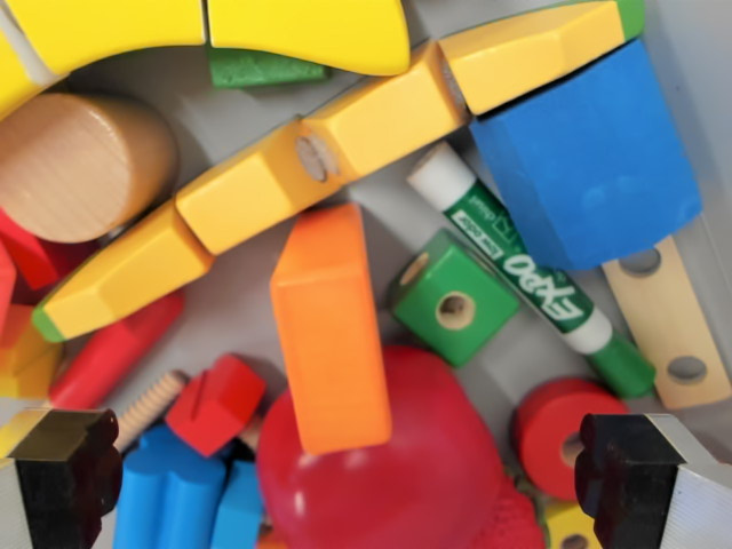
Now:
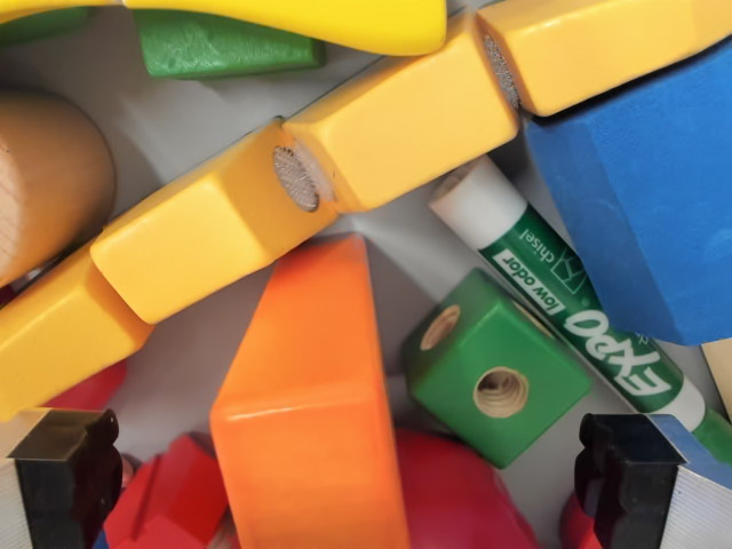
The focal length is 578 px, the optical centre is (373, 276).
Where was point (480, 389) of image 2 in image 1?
[442, 311]
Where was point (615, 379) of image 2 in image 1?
[541, 306]
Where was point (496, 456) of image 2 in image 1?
[452, 358]
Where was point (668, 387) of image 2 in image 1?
[581, 313]
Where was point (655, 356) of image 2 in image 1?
[571, 289]
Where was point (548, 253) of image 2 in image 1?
[490, 213]
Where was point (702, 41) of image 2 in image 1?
[570, 67]
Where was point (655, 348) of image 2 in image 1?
[571, 283]
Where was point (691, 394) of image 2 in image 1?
[600, 318]
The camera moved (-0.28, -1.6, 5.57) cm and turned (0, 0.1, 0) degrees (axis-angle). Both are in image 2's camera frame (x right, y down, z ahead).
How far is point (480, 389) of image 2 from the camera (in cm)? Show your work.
In image 1: (442, 311)
Lens distortion: small
Corrected for the turn = (442, 311) rotated by (0, -0.1, 0) degrees = (441, 311)
Disparity in y = 311 - 389 = -78 px
Pixels from centre = 311 - 276 = 35 px
Depth = (focal length * move down - pixels from centre * move ahead) / disparity = (578 * (-1.6) - 35 * 5.57) / (-78) = (-924.8 - 194.95) / (-78) = -1119.75 / (-78) = 14.4 cm
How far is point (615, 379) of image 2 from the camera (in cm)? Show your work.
In image 1: (541, 306)
Lens distortion: small
Corrected for the turn = (541, 306) rotated by (0, -0.1, 0) degrees = (540, 306)
Disparity in x = 540 - 615 = -75 px
Pixels from centre = 540 - 373 = 167 px
Depth = (focal length * move right - pixels from centre * move ahead) / disparity = (578 * (-0.28) - 167 * 5.57) / (-75) = (-161.84 - 930.19) / (-75) = -1092.03 / (-75) = 14.6 cm
